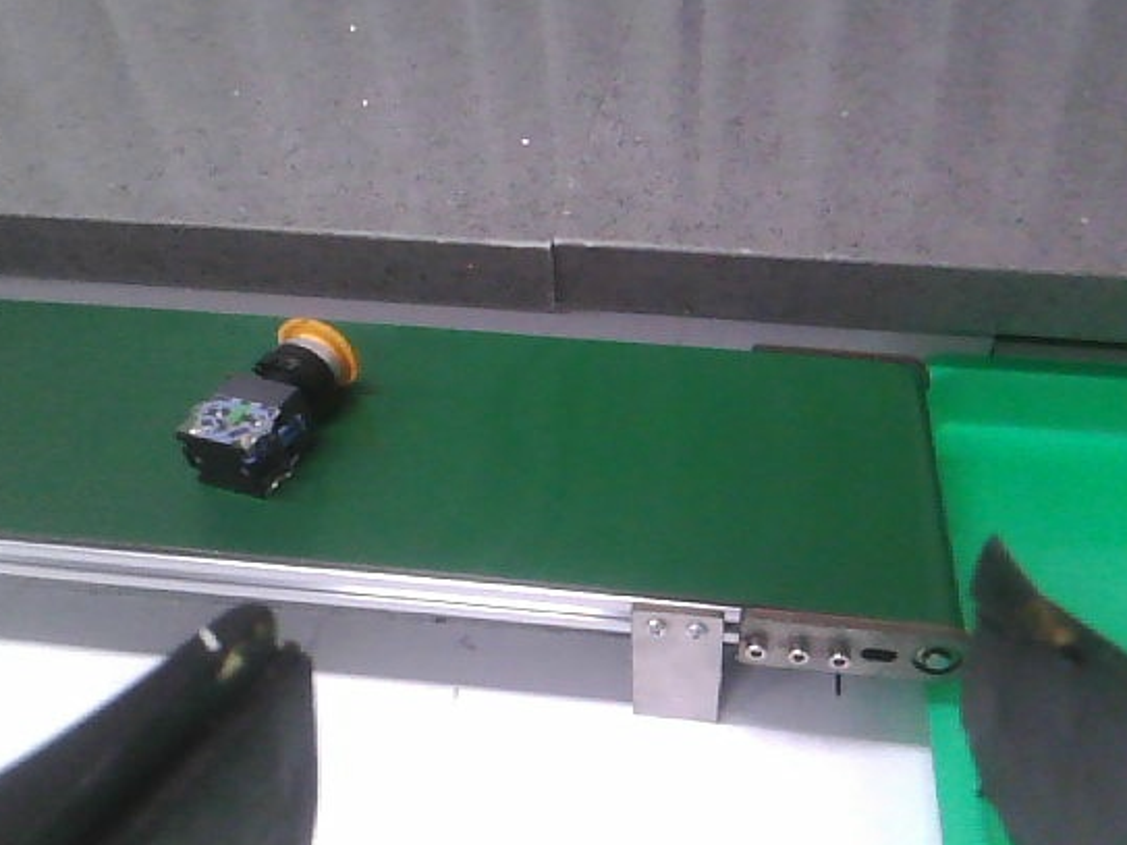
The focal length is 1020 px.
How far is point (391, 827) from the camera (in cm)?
37.7
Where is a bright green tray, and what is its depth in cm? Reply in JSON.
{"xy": [1125, 480], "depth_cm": 50.2}
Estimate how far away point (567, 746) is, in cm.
40.0
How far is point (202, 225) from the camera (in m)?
0.530
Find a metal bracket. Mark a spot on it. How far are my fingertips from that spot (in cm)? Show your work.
Where the fingertips would meet: pixel (636, 669), depth ~ 11.7 cm
Metal bracket: pixel (673, 640), depth ~ 37.4 cm
Forward = object depth - fingertip depth = 37.4 - 11.7 = 25.7 cm
Right of the fingertips ~ 2.0 cm
Down from the fingertips ~ 6.0 cm
Straight-line distance = sqrt(forward**2 + right**2 + down**2) = sqrt(25.7**2 + 2.0**2 + 6.0**2) = 26.5 cm
